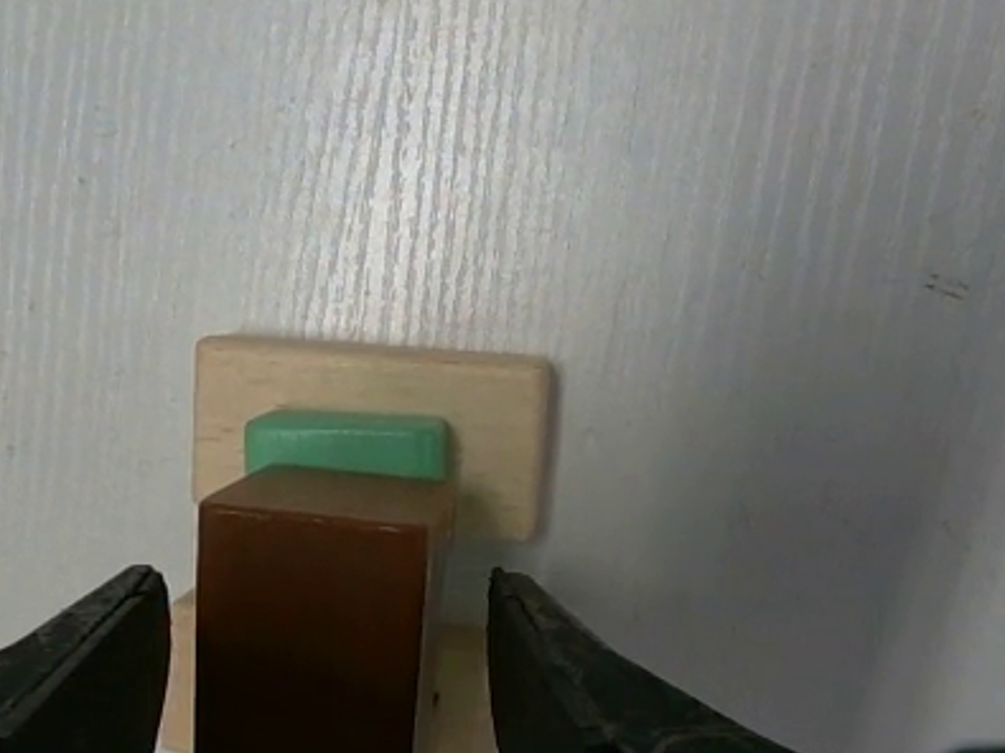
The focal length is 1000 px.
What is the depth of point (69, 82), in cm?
18.1
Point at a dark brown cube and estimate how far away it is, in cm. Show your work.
Position in the image: (319, 560)
Endpoints: (196, 642), (428, 666)
Apparent span = √((428 - 196)² + (666 - 642)²) = 233 px
Real span ≈ 3.1 cm
Distance = focal length · real span / apparent span = 1000 · 3.1 / 233 = 13.3 cm
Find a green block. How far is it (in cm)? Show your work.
Position in the image: (398, 446)
Endpoints: (245, 439), (448, 448)
Apparent span = √((448 - 245)² + (448 - 439)²) = 203 px
Real span ≈ 3.2 cm
Distance = focal length · real span / apparent span = 1000 · 3.2 / 203 = 15.8 cm
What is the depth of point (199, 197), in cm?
18.0
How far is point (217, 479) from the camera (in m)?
0.175
